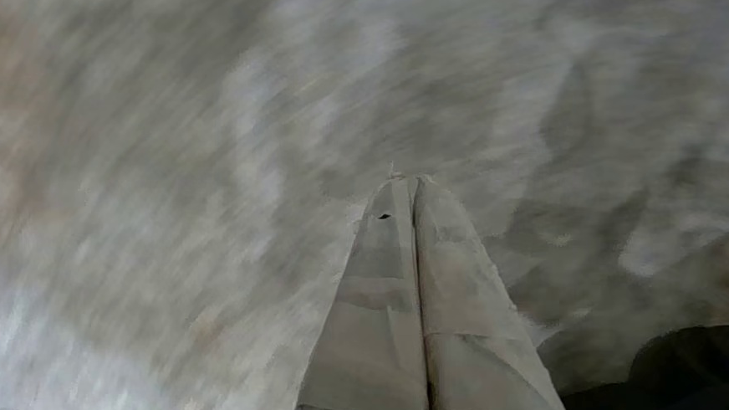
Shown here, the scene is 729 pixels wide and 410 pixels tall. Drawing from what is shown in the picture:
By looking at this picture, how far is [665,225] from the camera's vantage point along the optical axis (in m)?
0.48

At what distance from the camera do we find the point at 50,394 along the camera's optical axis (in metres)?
0.53

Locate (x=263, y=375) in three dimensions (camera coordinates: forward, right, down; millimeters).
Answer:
(522, -99, 166)

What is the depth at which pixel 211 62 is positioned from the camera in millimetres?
451

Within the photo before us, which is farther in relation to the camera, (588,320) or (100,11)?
(588,320)

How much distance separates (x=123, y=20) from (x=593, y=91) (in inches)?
15.40

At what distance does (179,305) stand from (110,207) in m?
0.11

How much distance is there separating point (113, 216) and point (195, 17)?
190 mm

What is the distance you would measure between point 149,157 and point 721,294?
1.740ft

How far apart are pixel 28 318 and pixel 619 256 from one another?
557 millimetres

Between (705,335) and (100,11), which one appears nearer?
(100,11)

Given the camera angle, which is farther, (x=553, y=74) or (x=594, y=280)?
(x=594, y=280)

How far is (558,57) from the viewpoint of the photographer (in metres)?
0.45

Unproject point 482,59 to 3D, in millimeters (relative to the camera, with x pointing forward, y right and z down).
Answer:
(447, 96, -118)

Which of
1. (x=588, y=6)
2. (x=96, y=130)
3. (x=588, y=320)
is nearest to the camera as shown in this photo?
(x=588, y=6)

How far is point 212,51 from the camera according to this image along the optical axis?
0.45m

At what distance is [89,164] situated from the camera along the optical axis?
47.4cm

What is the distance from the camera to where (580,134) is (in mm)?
461

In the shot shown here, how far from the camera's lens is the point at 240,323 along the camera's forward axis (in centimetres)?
50.9

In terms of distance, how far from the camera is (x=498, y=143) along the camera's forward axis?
0.47 m

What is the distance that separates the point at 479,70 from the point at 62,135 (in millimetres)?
361

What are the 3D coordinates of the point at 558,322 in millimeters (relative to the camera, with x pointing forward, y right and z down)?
(507, 181, 111)

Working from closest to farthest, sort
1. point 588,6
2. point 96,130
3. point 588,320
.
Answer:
1. point 588,6
2. point 96,130
3. point 588,320
